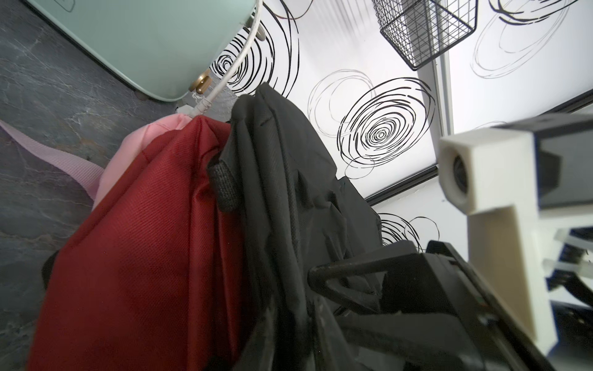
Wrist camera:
1. How far away is the red fabric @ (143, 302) from the hand's fingertips, in mm? Format: JSON
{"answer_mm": 72}
2. For the next grasp on the pink strap @ (81, 169), shift left or shift right? Format: JSON
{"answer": "left"}
3. In the wrist camera's image, what's the vertical gap between the pink strap @ (81, 169) and the gripper's pointing direction, in mm? Format: JSON Positive means down.
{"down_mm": -26}
4. Quick check: fingertips to the pink strap @ (81, 169), along the approach axis, how far, in mm? Format: JSON
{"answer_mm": 90}
